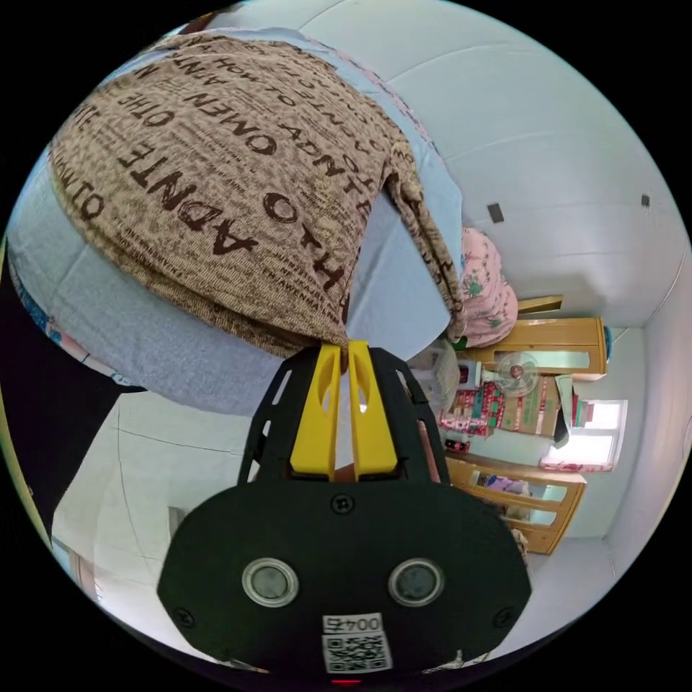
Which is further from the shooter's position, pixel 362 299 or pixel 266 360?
pixel 362 299

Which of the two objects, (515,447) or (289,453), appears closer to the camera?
(289,453)

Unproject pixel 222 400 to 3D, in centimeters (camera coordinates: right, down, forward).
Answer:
(-10.5, 4.2, 15.0)

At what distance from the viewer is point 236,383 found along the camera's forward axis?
15.7 centimetres

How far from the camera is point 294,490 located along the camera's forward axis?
48 millimetres

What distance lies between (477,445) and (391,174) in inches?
128.99

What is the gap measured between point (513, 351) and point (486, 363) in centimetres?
44.4

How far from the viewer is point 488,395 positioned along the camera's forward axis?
197.6cm

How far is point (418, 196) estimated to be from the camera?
0.998 feet

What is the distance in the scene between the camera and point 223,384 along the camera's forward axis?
0.149 metres

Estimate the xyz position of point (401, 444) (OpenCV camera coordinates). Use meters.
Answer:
(0.020, 0.033, 0.065)

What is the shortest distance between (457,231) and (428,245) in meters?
0.367

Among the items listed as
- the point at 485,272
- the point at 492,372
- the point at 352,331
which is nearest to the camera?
the point at 352,331

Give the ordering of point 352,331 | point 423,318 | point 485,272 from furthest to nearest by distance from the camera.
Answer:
point 485,272 > point 423,318 > point 352,331

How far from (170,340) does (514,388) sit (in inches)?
90.95

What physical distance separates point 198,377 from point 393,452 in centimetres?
15.4

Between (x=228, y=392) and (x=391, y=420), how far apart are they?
0.142 meters

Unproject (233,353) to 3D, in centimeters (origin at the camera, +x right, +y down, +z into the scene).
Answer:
(-9.4, 0.2, 15.4)

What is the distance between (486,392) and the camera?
199.4cm

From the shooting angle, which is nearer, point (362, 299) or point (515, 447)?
point (362, 299)

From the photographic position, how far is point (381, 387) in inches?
3.39

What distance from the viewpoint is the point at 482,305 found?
1230mm

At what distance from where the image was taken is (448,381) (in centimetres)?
128.1
